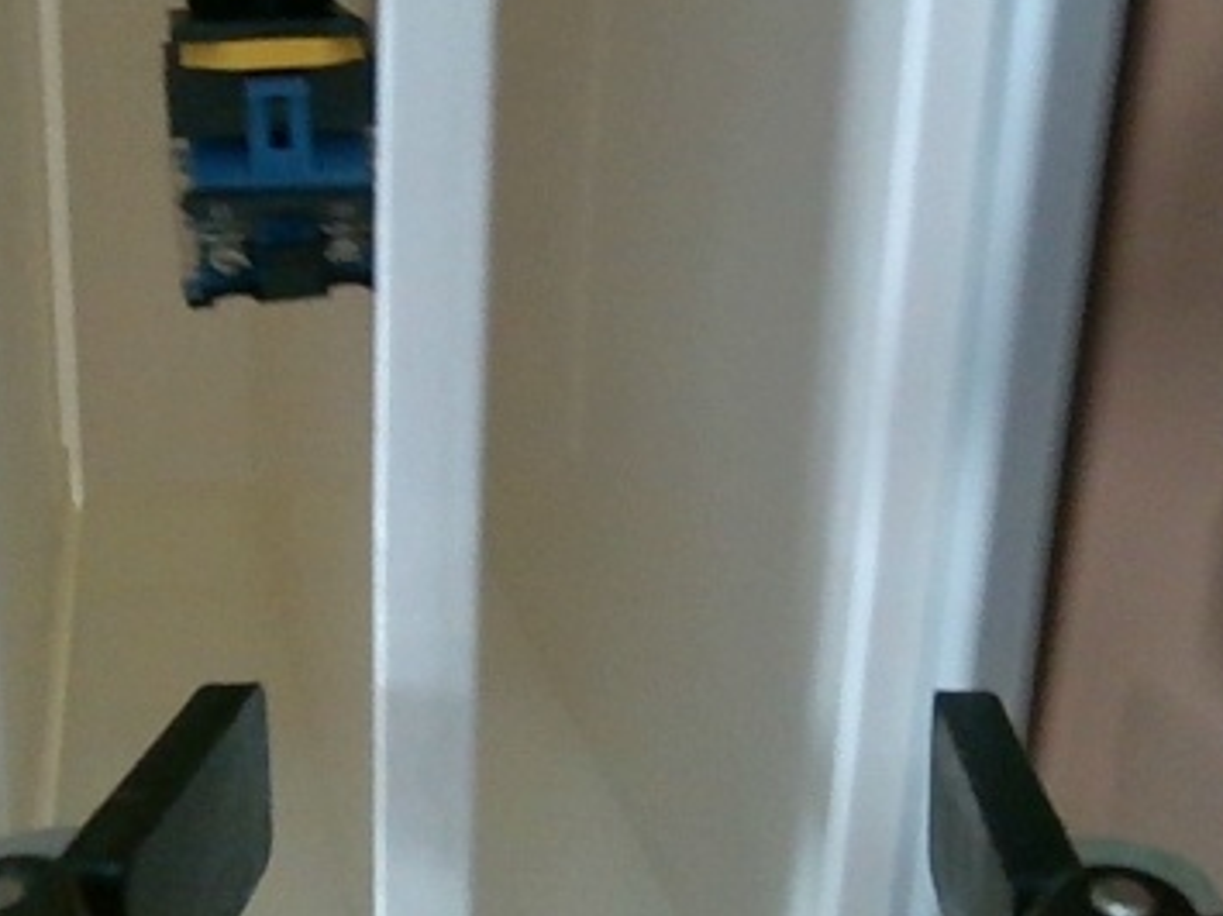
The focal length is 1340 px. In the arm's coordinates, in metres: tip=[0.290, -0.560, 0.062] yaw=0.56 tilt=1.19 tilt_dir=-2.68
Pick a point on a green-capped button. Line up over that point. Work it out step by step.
Green-capped button: pixel (260, 22)
Where the gripper would land: (595, 781)
Gap right in the picture: about -0.010 m
Gap up in the picture: about 0.094 m
Picture right, in the arm's axes = (cos(yaw), sin(yaw)) = (cos(0.56), sin(0.56)) = (0.847, 0.531)
Picture up, in the arm's axes = (-sin(yaw), cos(yaw)) = (-0.531, 0.847)
Move = gap right * picture right + gap up * picture up = -0.010 * (0.847, 0.531) + 0.094 * (-0.531, 0.847) = (-0.058, 0.074) m
Goal = tip + move = (0.290, -0.560) + (-0.058, 0.074) = (0.232, -0.486) m
Distance to move = sqrt((-0.058)^2 + 0.074^2) = 0.094 m
Lined up before the move (within 0.02 m)? 0.094 >= 0.02, so no
